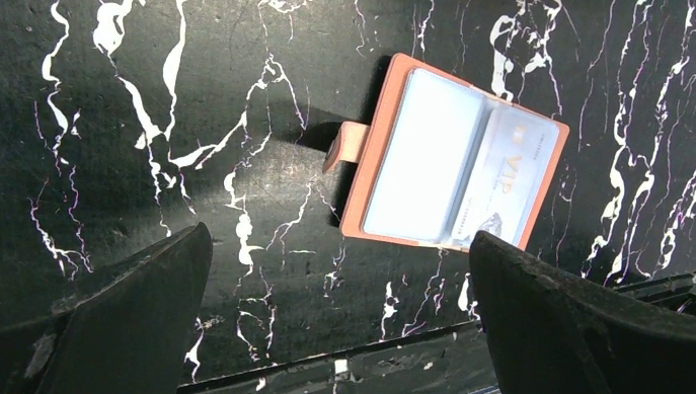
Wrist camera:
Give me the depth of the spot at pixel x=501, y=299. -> 120 mm.
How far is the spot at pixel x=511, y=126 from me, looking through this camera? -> 277 mm.
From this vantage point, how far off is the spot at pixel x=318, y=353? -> 277 mm.
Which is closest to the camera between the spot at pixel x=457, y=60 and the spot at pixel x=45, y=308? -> The spot at pixel x=45, y=308.
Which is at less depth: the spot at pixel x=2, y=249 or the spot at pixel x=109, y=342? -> The spot at pixel x=109, y=342.
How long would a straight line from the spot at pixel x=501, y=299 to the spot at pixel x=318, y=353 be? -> 182 mm.
